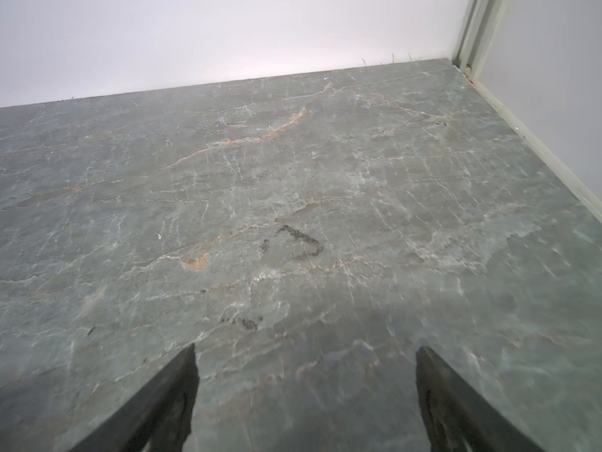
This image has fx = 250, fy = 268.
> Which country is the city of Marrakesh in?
Marrakesh is in Morocco.
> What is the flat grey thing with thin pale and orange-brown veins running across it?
It is a stone-like surface with a marbled pattern.
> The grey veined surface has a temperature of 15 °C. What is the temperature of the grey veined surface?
The grey veined surface is at 15 °C.
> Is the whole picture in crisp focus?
No, the picture looks somewhat soft, and the gripper fingers near the bottom edge are blurry.
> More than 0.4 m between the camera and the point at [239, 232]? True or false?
false
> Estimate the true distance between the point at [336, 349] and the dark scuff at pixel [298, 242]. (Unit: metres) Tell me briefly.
~0.078 m
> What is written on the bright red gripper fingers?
The gripper fingers are black rather than red, and no writing can be seen on them.
